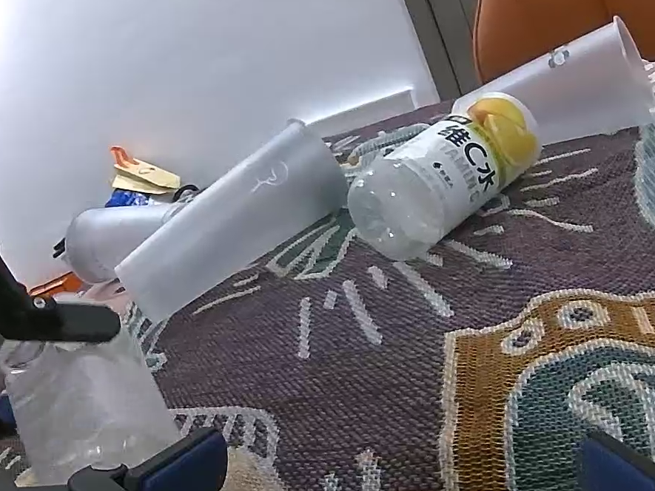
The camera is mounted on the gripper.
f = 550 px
<question>How should the plastic bottle at (x=412, y=194) be displaced, using the camera's left/right, up/down and forward/back directions, so that it sits where the long cup at (x=289, y=185) is? Answer in centimetres. Round it.</question>
<answer>9 cm left, 3 cm up, 9 cm forward.</answer>
<question>Is the plastic bottle narrow enough for the fingers, given they open to 2 cm? Answer yes or no.</question>
<answer>No.</answer>
